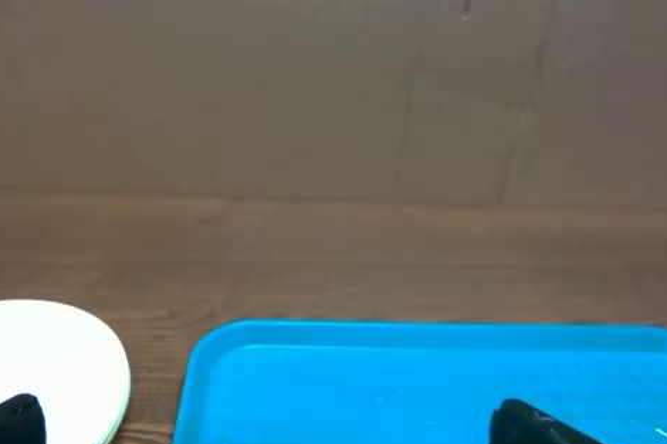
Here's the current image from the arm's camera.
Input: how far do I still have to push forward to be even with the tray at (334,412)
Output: 15.9 centimeters
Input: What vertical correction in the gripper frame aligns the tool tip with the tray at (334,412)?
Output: down 15.5 centimeters
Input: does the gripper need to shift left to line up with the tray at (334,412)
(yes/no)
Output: no
